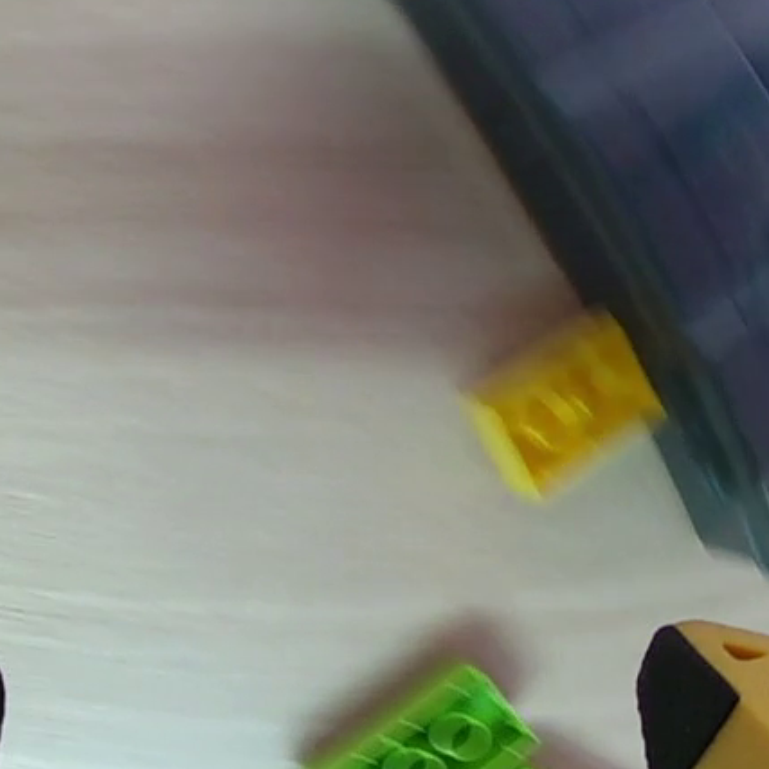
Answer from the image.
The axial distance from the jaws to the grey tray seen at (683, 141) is 11.8 centimeters.
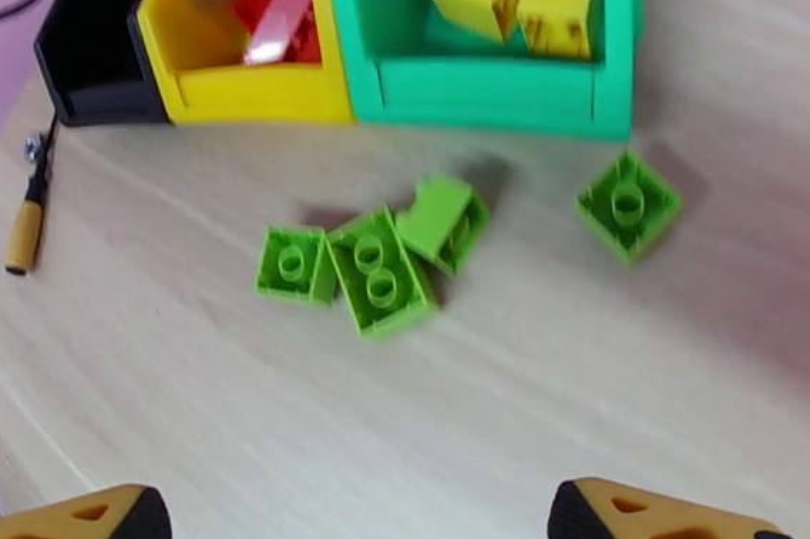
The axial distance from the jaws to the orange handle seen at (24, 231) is 28.9 centimeters.
